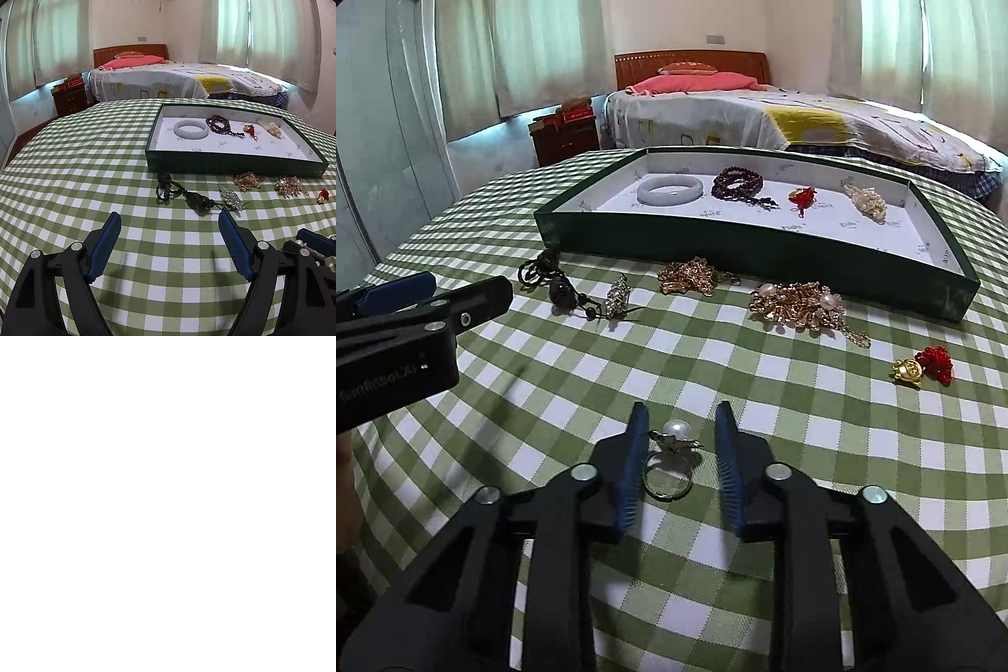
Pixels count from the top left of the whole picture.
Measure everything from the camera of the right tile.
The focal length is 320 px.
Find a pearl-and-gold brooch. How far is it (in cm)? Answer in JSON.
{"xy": [801, 305], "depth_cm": 16.4}
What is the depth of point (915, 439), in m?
0.109
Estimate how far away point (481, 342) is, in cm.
17.6
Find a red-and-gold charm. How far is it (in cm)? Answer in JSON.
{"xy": [928, 366], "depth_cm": 13.1}
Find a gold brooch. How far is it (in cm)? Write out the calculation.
Location: (696, 276)
Opposite edges: (656, 274), (739, 279)
Apparent span = √((739 - 656)² + (279 - 274)²) = 83 px
Real span ≈ 5.2 cm
Depth = focal length · real span / apparent span = 320 · 5.2 / 83 = 20.0 cm
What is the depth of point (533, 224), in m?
0.305
